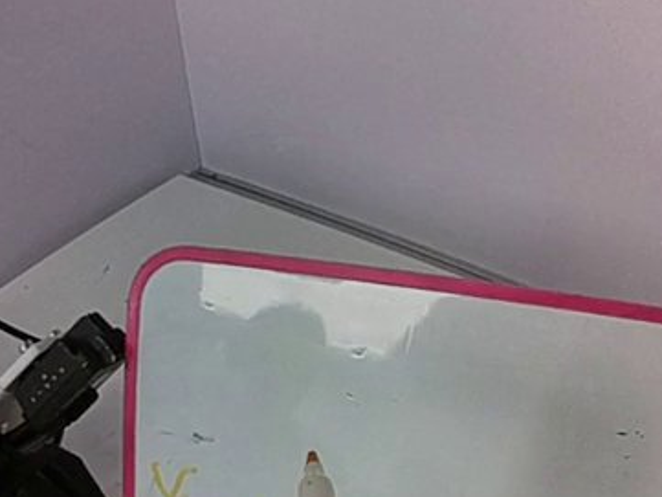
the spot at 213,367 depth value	10.0 in.
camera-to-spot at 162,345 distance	10.2 in.
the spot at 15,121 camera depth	25.8 in.
